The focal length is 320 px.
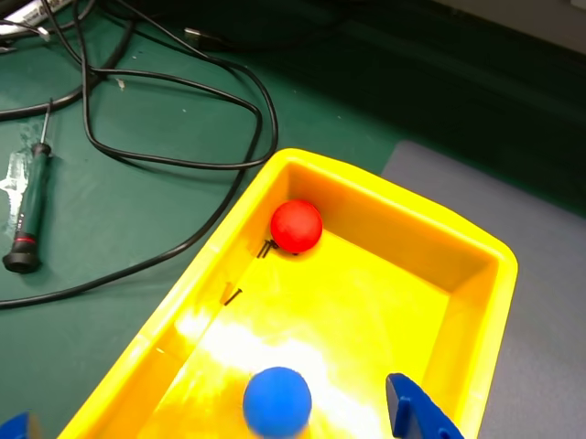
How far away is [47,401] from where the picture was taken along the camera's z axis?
170 mm

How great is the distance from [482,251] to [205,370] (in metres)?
0.166

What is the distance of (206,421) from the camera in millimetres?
170

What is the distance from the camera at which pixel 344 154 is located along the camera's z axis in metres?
0.260

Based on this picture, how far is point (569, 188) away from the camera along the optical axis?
25.1 centimetres

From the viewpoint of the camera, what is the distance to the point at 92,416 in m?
0.125

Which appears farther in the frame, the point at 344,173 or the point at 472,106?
the point at 472,106

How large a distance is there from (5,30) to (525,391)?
0.501 metres

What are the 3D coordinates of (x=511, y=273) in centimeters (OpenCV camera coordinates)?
(11.3, 2.5, 16.4)

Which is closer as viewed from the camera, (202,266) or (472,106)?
(202,266)

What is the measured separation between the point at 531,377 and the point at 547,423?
0.081ft

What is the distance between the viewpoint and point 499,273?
0.537ft

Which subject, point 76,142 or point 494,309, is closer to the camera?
point 494,309

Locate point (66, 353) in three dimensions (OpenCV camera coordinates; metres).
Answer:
(-0.130, 0.075, 0.183)

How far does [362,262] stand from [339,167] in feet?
0.224

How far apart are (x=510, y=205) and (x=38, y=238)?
13.32 inches

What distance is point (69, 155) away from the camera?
0.248m

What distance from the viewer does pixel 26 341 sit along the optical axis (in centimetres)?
18.5

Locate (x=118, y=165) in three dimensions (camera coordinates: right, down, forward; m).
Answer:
(-0.133, -0.045, 0.246)

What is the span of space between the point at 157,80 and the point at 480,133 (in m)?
0.292

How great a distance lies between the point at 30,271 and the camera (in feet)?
0.669
